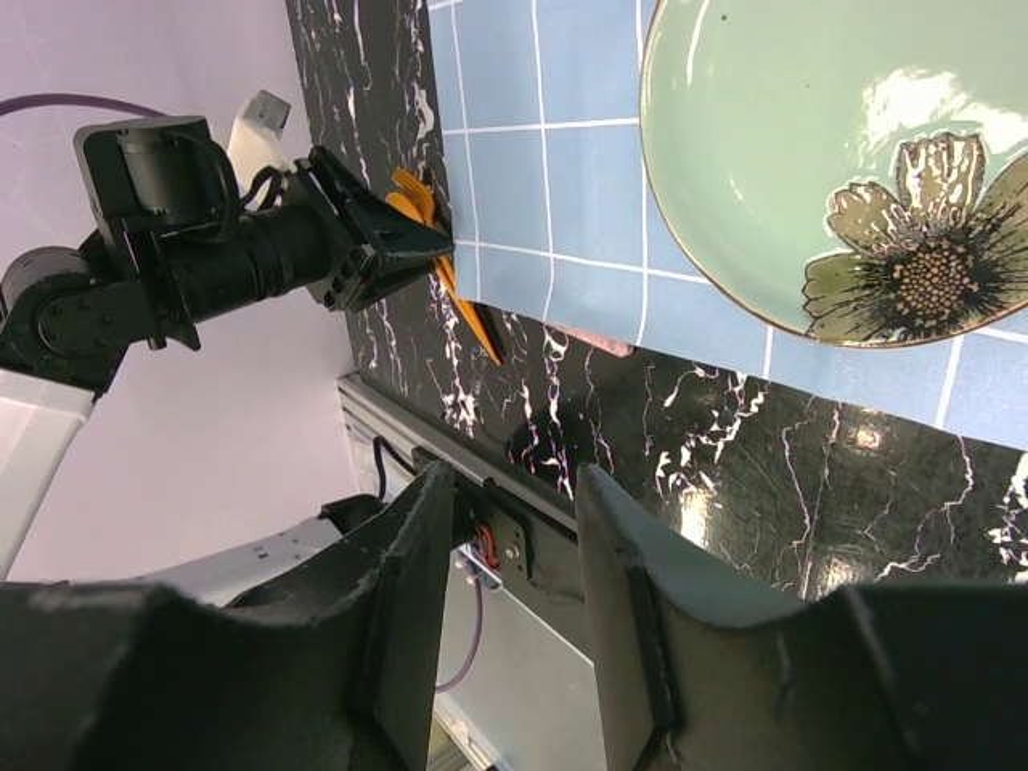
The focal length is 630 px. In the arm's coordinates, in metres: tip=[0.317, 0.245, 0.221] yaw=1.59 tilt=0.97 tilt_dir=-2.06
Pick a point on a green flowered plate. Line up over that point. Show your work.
Green flowered plate: pixel (837, 143)
Spot straight below the gripper: (884, 308)
Offset right in the picture: about -0.036 m
Offset up in the picture: about 0.061 m
Picture right, in the arm's axes = (cos(yaw), sin(yaw)) = (cos(1.59), sin(1.59)) = (-0.019, 1.000)
Picture up, in the arm's axes = (-sin(yaw), cos(yaw)) = (-1.000, -0.019)
Move = offset right * picture right + offset up * picture up = -0.036 * (-0.019, 1.000) + 0.061 * (-1.000, -0.019) = (-0.060, -0.037) m
Goal = tip + move = (0.317, 0.245) + (-0.060, -0.037) = (0.257, 0.208) m
Distance to move = sqrt((-0.060)^2 + (-0.037)^2) = 0.070 m
Lined up before moving (within 0.02 m)? 0.070 >= 0.02, so no
